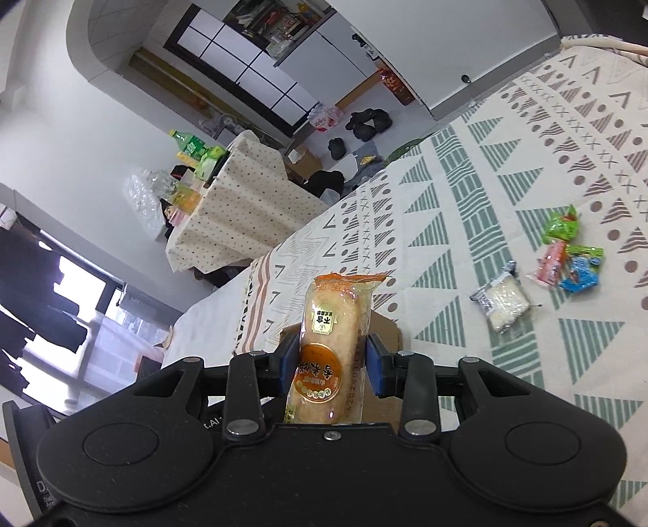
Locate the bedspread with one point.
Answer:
(506,170)

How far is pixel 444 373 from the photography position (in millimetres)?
88

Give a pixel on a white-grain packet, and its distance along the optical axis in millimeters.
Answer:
[502,301], 288 millimeters

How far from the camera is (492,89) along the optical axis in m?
1.153

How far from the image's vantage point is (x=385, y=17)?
1.007 meters

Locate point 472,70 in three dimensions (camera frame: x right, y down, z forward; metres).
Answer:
(0.704, -0.982, 1.162)

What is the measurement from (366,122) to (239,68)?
5.853ft

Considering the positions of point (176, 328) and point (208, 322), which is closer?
point (208, 322)

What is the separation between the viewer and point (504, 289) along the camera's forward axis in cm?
29.0

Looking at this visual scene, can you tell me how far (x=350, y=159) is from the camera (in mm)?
1843

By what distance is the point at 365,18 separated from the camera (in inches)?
40.10

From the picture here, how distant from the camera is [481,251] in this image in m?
0.367

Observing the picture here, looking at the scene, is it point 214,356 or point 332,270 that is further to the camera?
point 214,356

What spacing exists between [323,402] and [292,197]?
97.3 cm

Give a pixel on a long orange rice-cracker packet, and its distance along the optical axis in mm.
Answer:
[336, 324], 129 mm

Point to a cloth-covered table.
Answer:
(243, 202)

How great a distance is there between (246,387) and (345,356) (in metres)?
0.057

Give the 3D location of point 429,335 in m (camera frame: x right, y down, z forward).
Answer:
(0.124, 0.087, 0.364)

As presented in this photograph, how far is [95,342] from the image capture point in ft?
6.748

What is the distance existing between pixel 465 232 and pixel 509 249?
83 millimetres

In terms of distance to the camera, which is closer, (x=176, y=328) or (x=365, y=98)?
(x=176, y=328)
